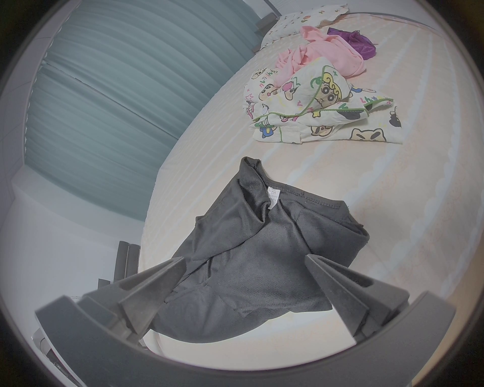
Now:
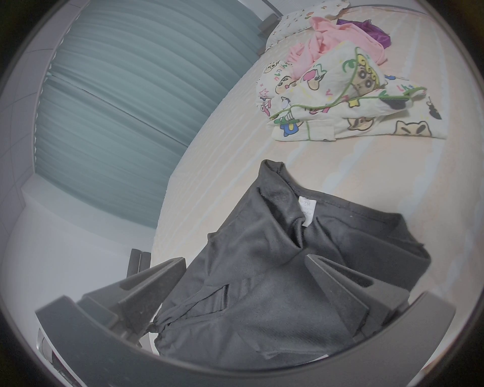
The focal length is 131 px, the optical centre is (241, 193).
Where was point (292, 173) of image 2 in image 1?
[265, 168]
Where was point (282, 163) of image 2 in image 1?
[258, 160]
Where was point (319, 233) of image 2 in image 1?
[281, 212]
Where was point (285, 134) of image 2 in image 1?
[263, 136]
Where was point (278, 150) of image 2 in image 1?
[257, 149]
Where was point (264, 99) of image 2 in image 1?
[249, 103]
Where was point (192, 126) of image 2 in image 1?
[183, 118]
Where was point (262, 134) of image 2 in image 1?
[246, 134]
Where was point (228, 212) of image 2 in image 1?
[213, 200]
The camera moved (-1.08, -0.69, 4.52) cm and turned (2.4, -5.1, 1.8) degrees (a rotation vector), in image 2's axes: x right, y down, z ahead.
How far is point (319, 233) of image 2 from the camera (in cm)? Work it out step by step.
In image 1: (281, 212)
Lens distortion: too large to triangulate
Estimated depth ~ 11.5 cm
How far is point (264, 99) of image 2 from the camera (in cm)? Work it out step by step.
In image 1: (249, 103)
Lens distortion: too large to triangulate
Estimated depth ~ 24.4 cm
